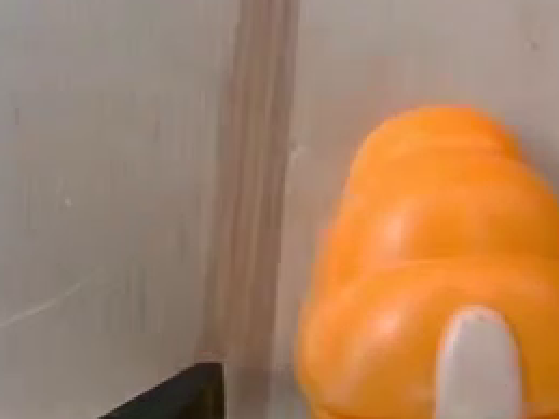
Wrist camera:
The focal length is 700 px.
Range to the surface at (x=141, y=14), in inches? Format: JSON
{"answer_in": 4.3}
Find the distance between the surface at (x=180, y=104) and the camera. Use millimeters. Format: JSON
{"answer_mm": 110}
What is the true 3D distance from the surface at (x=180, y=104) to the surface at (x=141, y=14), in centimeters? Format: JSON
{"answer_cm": 1.4}
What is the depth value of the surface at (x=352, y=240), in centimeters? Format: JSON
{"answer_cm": 8.8}
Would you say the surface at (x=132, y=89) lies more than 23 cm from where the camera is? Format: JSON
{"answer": false}
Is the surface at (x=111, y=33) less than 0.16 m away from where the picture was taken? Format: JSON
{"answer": true}
